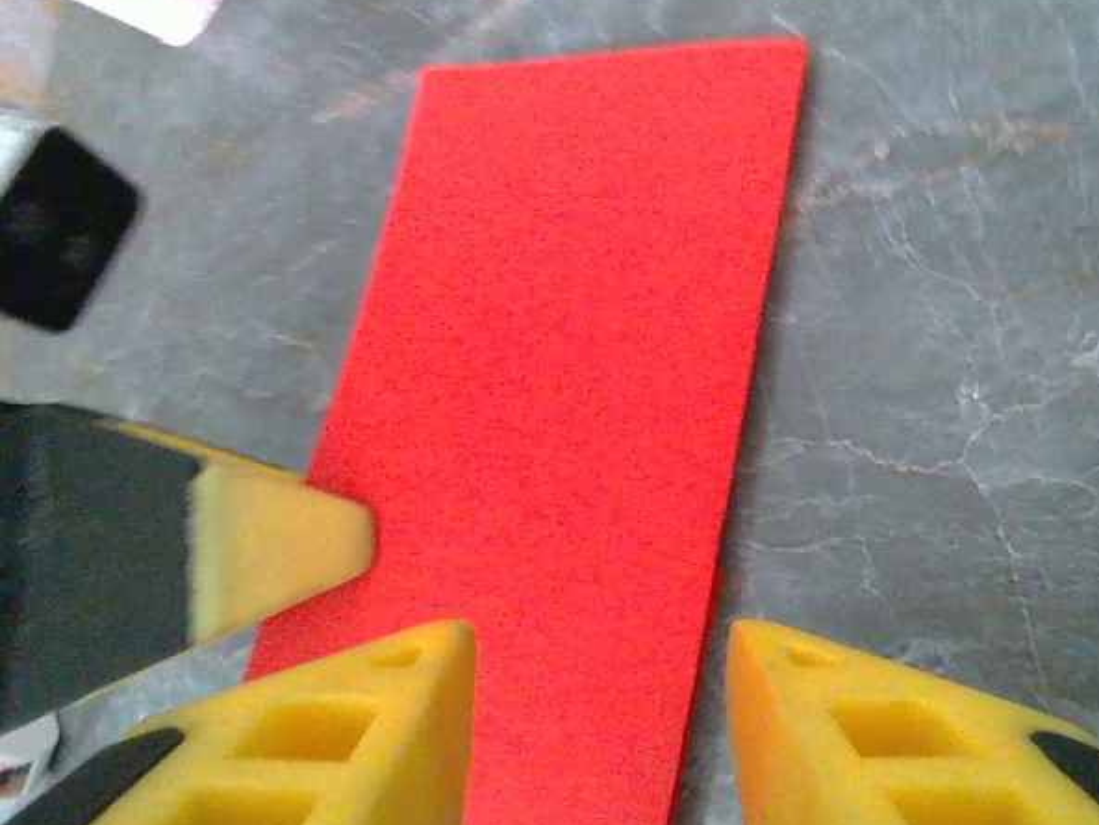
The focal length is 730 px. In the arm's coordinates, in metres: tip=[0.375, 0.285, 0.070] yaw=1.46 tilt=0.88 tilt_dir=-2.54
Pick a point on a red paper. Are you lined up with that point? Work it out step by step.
Red paper: at (532, 425)
Going straight down, the gripper lands at: (781, 609)
Error right in the picture ≈ -0.048 m
Error up in the picture ≈ 0.037 m
Picture right, in the arm's axes = (cos(yaw), sin(yaw)) = (cos(1.46), sin(1.46)) = (0.111, 0.994)
Picture up, in the arm's axes = (-sin(yaw), cos(yaw)) = (-0.994, 0.111)
Move = error right · picture right + error up · picture up = -0.048 · (0.111, 0.994) + 0.037 · (-0.994, 0.111) = (-0.042, -0.044) m
Target = tip + move = (0.375, 0.285) + (-0.042, -0.044) = (0.333, 0.241) m
Distance to move = √((-0.042)² + (-0.044)²) = 0.061 m
Lined up (within 0.02 m)? 0.061 ≥ 0.02, so no
